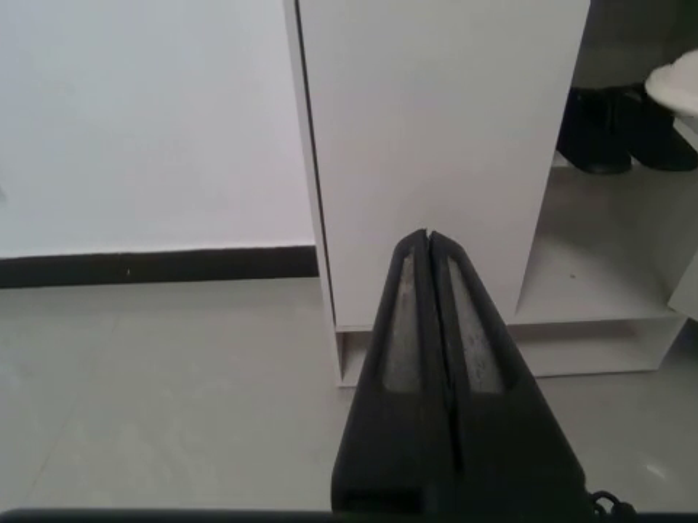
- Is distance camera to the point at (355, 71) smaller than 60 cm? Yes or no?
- yes
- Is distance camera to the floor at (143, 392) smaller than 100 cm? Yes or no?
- yes
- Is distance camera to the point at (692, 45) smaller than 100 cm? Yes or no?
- yes
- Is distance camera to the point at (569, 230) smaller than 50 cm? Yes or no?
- no
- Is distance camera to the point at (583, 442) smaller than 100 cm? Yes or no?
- yes
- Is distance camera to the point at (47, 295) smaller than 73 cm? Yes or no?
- no
